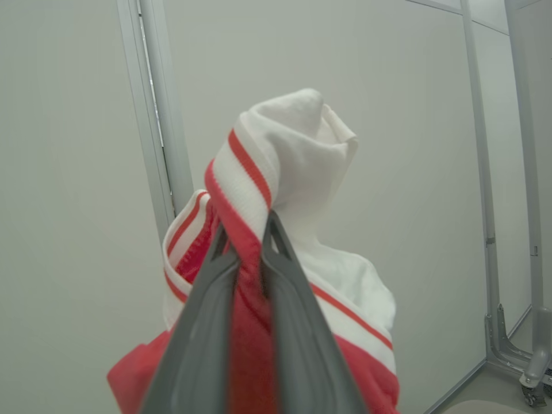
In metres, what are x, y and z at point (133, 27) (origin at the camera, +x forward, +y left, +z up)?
(0.418, 0.224, 0.283)

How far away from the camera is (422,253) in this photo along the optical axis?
2.674 ft

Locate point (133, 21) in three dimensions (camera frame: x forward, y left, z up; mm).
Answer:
(416, 225, 293)

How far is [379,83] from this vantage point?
2.305 feet

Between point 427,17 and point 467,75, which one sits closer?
point 427,17

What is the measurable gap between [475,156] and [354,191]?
1.871 feet

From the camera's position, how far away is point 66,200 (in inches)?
14.74

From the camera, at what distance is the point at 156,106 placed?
1.459 ft

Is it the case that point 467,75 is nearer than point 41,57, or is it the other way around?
point 41,57

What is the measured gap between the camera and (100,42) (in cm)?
39.4

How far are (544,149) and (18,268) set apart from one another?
1320 mm

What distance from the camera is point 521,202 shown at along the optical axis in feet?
3.597

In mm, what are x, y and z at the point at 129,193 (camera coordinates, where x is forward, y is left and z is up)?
(420, 226, 20)

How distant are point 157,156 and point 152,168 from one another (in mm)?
23

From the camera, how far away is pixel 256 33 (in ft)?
1.708

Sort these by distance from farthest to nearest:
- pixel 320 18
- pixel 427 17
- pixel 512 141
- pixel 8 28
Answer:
pixel 512 141 > pixel 427 17 > pixel 320 18 > pixel 8 28

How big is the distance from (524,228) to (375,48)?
96.9 cm

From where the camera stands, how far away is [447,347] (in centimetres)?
90.7

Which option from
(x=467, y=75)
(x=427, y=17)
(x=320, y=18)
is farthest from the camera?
(x=467, y=75)

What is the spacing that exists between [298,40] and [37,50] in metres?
0.453

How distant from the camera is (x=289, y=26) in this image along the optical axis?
0.559m

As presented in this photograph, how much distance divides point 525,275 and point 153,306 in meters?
1.414

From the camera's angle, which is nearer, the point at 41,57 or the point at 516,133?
the point at 41,57
